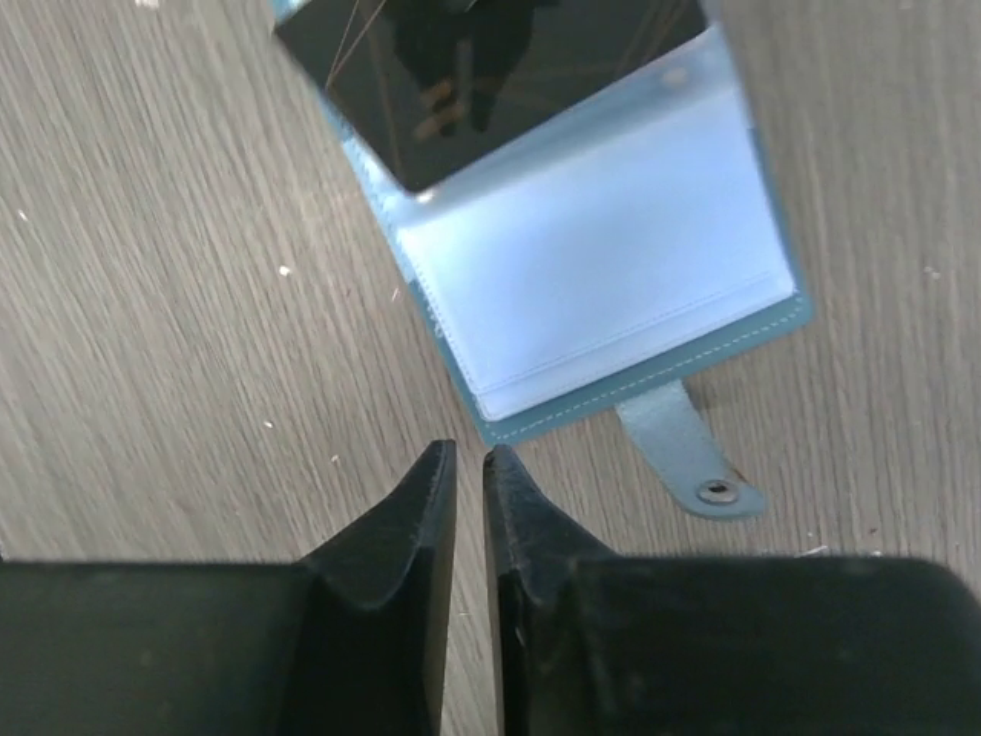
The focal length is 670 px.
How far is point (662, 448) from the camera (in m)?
0.193
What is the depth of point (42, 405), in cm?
21.0
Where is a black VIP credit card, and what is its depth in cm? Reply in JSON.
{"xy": [445, 77], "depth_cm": 15.3}
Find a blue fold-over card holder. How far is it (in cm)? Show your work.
Pixel: (593, 256)
Endpoints: (439, 345), (783, 234)
Apparent size = sqrt((783 - 439)^2 + (345 - 234)^2) = 361 px
Real size: about 10.0 cm
Depth = focal length * real size / apparent size = 670 * 10.0 / 361 = 18.6 cm
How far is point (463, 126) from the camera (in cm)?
16.0
